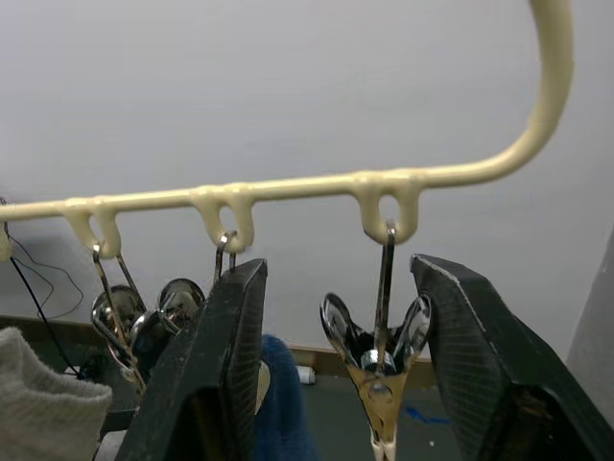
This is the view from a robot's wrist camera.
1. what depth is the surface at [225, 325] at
70 mm
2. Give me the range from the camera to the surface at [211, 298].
78 mm
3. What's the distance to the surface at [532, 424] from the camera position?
60 mm
